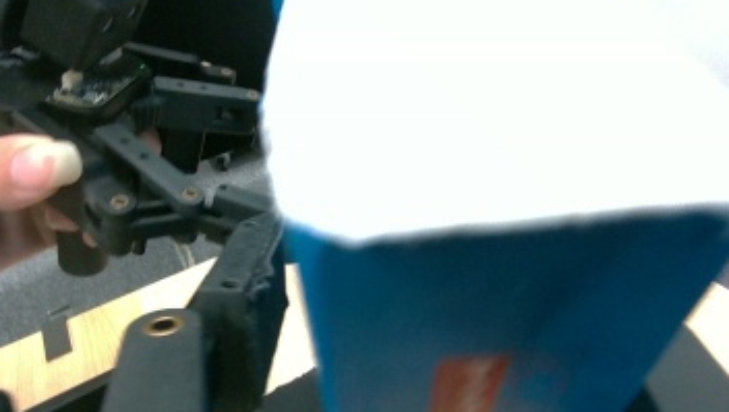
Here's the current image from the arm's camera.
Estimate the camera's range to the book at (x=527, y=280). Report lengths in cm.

4.1

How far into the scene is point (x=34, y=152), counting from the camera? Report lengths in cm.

13.2

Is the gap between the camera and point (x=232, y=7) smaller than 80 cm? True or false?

False.

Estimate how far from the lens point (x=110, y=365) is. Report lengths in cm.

36.8

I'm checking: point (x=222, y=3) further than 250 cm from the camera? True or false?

False.

